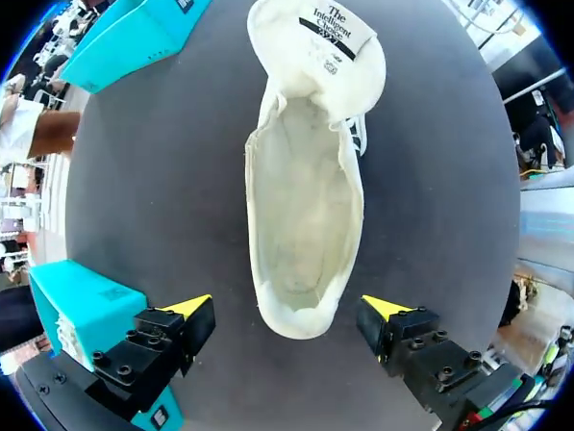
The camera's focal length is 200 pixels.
camera range to point (194, 184) = 22.8 centimetres
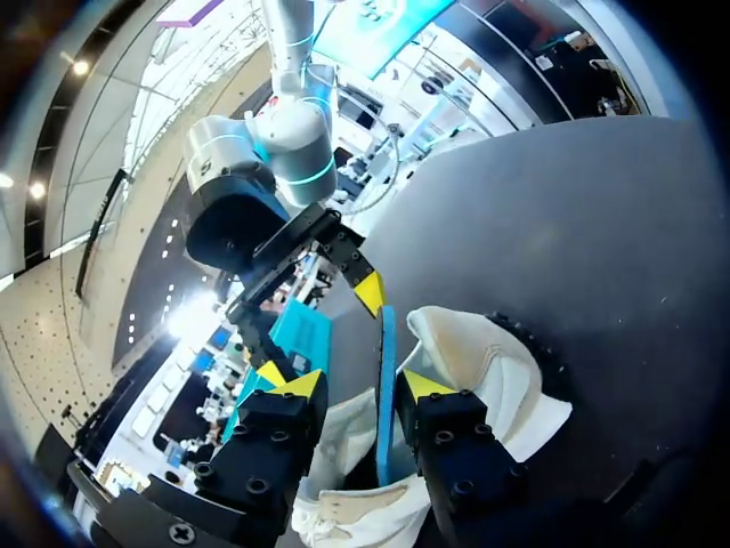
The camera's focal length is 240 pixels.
camera range to point (479, 381) = 9.2 centimetres
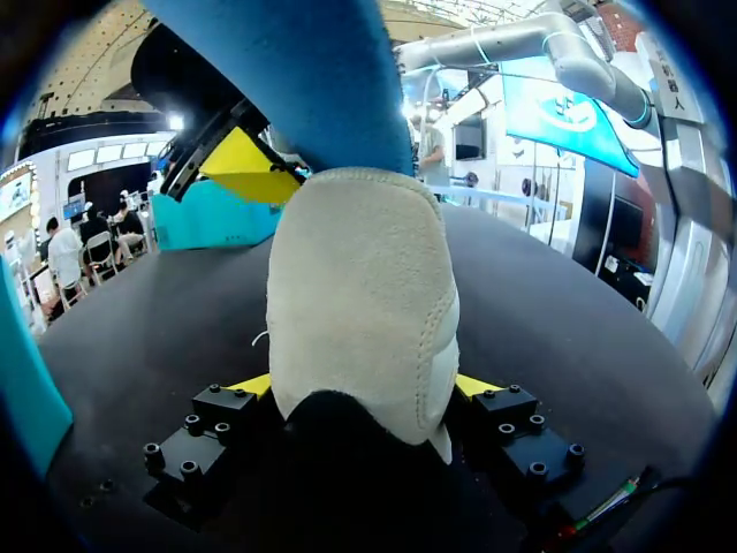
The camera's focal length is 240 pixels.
camera range to point (526, 304) = 23.0 centimetres
